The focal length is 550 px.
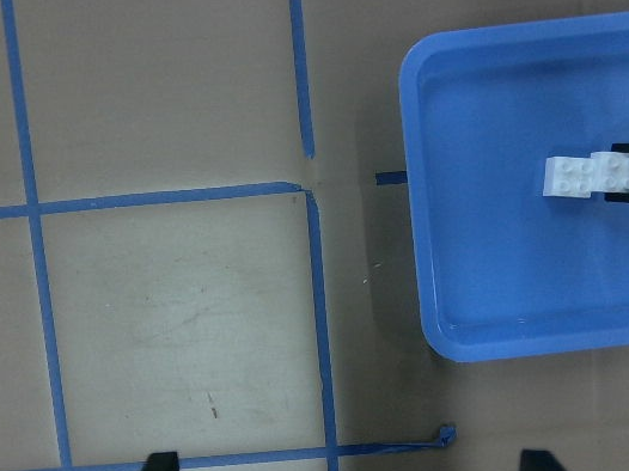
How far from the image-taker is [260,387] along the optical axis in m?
0.488

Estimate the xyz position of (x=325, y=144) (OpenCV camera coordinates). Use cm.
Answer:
(1.0, -7.8, 47.7)

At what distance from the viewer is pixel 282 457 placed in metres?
0.492

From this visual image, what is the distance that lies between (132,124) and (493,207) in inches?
12.48

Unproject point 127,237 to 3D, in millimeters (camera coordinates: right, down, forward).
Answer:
(-162, 2, 480)

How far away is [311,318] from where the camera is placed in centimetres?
48.5

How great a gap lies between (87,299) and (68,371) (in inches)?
2.66

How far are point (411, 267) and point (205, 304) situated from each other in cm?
18.4

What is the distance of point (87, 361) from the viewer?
486mm

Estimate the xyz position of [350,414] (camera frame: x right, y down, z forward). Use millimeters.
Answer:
(33, 160, 490)

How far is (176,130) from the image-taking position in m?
0.476

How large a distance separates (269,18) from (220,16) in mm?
41

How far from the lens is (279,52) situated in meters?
0.472

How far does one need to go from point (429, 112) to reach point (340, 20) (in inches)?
4.23

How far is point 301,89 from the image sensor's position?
0.474 metres

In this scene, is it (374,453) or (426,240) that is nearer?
(426,240)

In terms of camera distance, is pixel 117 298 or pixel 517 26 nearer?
pixel 517 26

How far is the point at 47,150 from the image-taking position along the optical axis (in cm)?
47.6

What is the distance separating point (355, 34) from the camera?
0.472 m

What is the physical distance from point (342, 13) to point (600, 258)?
30.5 centimetres

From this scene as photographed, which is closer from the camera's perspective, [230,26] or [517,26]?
[517,26]
